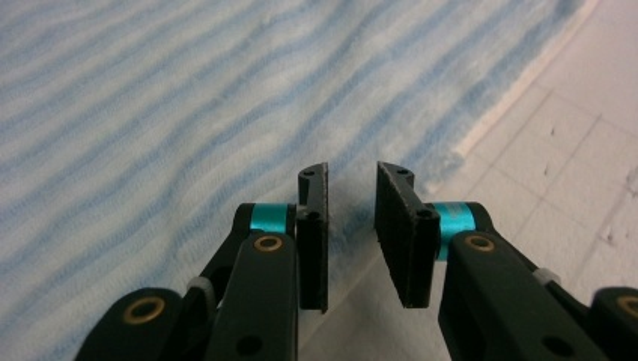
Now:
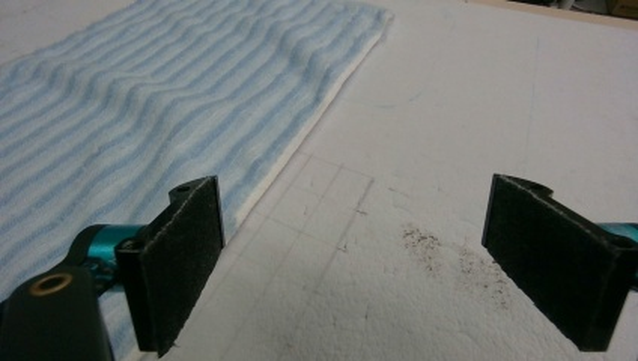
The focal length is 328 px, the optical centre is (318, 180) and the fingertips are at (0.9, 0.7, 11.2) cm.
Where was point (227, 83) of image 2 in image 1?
out of view
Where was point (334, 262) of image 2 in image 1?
[596, 257]
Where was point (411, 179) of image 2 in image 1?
out of view
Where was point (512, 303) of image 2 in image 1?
out of view
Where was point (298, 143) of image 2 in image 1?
[539, 70]
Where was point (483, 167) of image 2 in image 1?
out of view
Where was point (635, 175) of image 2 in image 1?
out of view
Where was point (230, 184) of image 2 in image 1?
[445, 107]
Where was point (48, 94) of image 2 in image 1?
out of view
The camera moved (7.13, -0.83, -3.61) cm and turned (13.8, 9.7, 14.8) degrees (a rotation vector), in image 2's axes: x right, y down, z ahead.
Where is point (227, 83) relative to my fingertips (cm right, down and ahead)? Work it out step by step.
Same point in image 1: out of view, so can't triangulate
Estimated depth ~ 24.4 cm
Right of the camera = (x - centre x) * depth / focal length = (227 - 318) * 24.4 / 328 = -6.8 cm
Down from the camera = (y - centre y) * depth / focal length = (83 - 180) * 24.4 / 328 = -7.2 cm
Offset = (right, down, depth) - fingertips = (-6.8, -7.2, 24.4) - (0.9, 0.7, 11.2) = (-7.7, -7.9, 13.2) cm
Between the fingers? no
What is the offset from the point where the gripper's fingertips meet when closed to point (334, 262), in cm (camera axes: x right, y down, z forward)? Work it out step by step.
Same point in image 1: (596, 257)
Lens distortion: small
Without the rotation = (596, 257) rotated by (-13.8, -9.7, -14.8) degrees = (543, 266)
Shift in x = 543 - 334 = 209 px
Pixels from centre = 543 - 318 = 225 px
Depth = (focal length * move right - pixels from centre * move ahead) / shift = (328 * 7.13 - 225 * (-3.61)) / 209 = (2338.64 - (-812.25)) / 209 = 3150.89 / 209 = 15.1 cm
Right of the camera = (x - centre x) * depth / focal length = (334 - 318) * 15.1 / 328 = 0.7 cm
Down from the camera = (y - centre y) * depth / focal length = (262 - 180) * 15.1 / 328 = 3.8 cm
Offset = (right, down, depth) - fingertips = (0.7, 3.8, 15.1) - (0.9, 0.7, 11.2) = (-0.2, 3.1, 3.9) cm
Between the fingers? no
